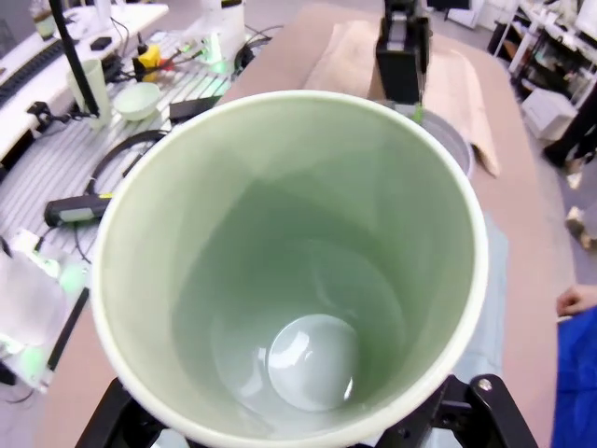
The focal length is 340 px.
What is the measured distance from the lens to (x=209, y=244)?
0.408 ft

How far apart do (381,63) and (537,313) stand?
397 mm

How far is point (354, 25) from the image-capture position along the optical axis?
2.312ft

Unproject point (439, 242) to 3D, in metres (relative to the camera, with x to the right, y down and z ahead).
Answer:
(0.040, 0.003, 0.093)

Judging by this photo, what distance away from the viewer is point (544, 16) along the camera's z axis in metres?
1.94

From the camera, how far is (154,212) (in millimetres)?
99

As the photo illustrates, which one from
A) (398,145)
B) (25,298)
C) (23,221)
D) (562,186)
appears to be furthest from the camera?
(562,186)

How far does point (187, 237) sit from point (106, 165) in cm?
65.1

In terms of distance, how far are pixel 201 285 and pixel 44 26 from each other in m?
1.33

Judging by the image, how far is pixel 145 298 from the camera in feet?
0.31

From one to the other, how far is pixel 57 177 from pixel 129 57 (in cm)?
43.9

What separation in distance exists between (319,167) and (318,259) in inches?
1.95

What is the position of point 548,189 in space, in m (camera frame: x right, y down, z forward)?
(1.617, -0.274, 1.799)

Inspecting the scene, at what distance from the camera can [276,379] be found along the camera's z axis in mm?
162

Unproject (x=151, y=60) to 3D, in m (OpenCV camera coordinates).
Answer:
(-0.390, -0.445, 0.740)

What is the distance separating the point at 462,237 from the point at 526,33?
124.84 inches

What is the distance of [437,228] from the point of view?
93 millimetres

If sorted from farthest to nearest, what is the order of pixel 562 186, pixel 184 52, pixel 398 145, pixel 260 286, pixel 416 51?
pixel 562 186 > pixel 184 52 > pixel 416 51 > pixel 260 286 > pixel 398 145

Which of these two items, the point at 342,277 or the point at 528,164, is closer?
the point at 342,277

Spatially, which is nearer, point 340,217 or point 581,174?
point 340,217

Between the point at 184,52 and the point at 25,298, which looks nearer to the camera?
the point at 25,298

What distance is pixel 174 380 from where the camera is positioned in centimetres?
8.2

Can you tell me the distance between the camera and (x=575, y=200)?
1796 mm
